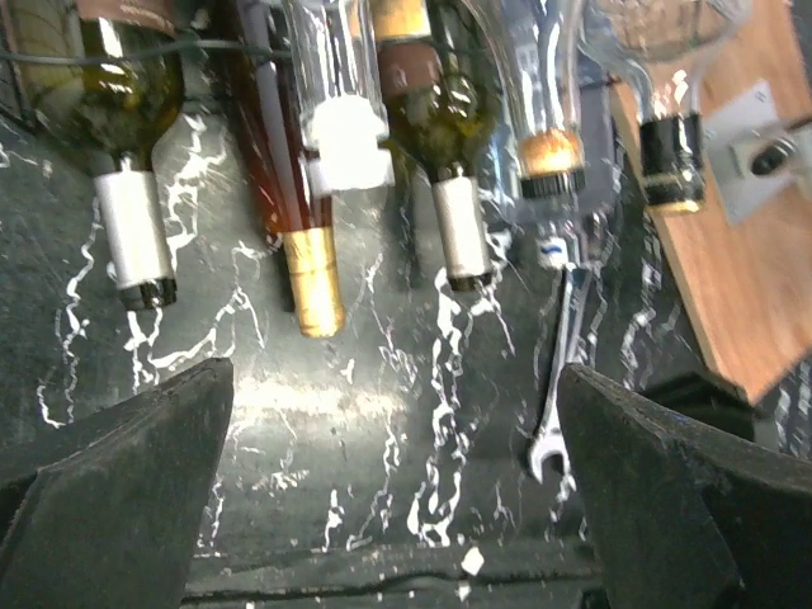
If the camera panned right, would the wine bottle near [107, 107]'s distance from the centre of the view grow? Yes.
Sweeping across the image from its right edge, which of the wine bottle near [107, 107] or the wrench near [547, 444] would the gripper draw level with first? The wrench.
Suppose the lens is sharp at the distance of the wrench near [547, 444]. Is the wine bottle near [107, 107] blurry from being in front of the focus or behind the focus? In front of the focus.
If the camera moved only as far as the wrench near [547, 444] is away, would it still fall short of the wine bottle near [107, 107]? No.
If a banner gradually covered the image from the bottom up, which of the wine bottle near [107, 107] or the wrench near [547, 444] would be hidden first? The wrench.
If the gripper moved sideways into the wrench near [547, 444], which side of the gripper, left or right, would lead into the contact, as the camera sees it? Right.
